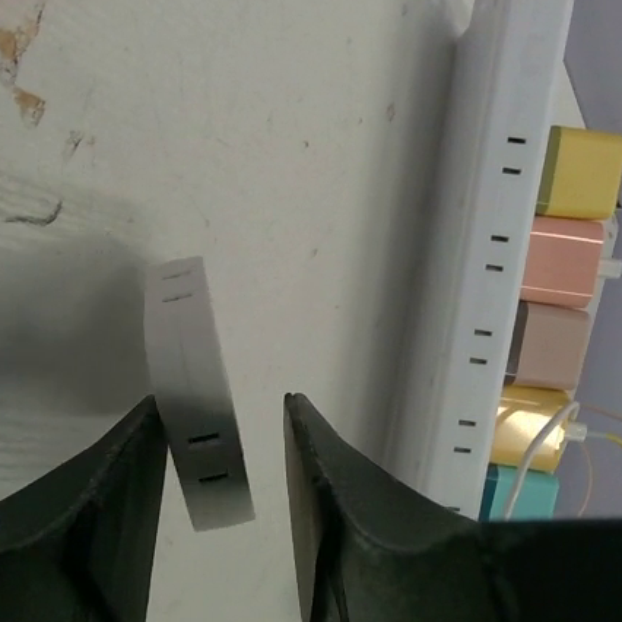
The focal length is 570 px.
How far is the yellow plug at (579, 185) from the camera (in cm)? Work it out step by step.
Actual size ≈ 3.9 cm
Edge pixels: (574, 217), (590, 130)
Apparent size = √((590 − 574)² + (217 − 130)²) = 88 px
Distance = focal length × actual size ÷ apparent size = 570 × 3.9 ÷ 88 = 25.3 cm
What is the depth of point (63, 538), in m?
0.066
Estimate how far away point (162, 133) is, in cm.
17.4
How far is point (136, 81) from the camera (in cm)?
16.4
